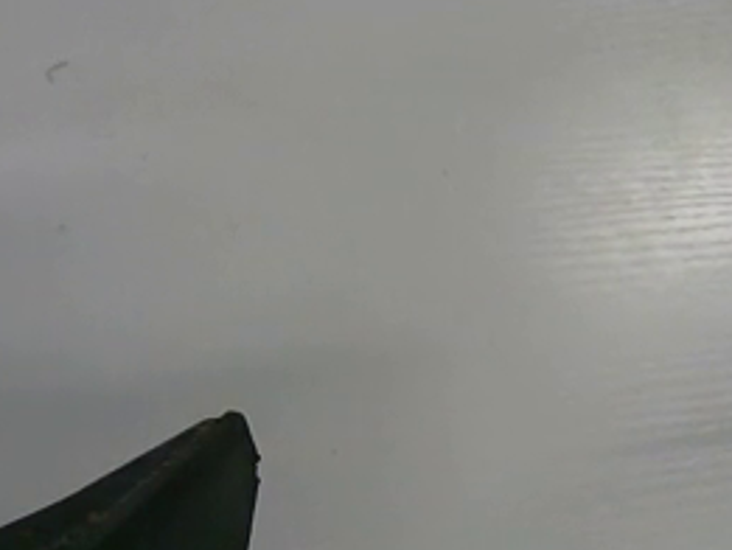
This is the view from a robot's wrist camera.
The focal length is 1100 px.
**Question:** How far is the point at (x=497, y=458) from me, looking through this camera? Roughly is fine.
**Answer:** 35 cm.

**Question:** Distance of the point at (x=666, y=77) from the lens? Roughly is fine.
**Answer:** 34 cm.

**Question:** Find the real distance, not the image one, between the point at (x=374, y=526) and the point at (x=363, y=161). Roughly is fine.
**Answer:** 11 cm.

